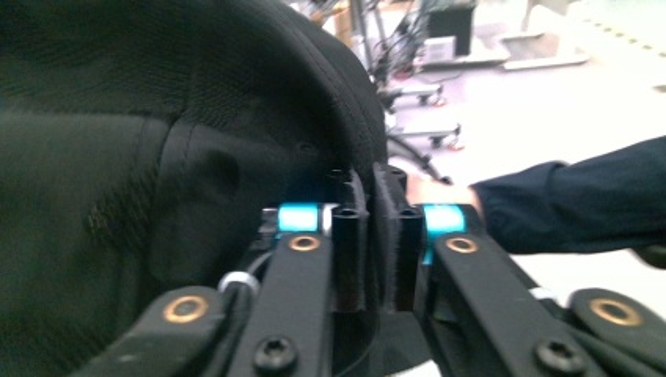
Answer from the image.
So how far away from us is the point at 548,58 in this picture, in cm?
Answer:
It's about 247 centimeters away.
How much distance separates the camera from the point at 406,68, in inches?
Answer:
The point at 406,68 sits about 104 inches away.
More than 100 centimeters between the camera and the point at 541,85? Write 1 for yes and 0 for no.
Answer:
1
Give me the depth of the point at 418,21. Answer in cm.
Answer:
270 centimeters.
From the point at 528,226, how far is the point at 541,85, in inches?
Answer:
Close to 94 inches.
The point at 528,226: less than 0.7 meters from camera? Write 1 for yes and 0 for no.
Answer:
1
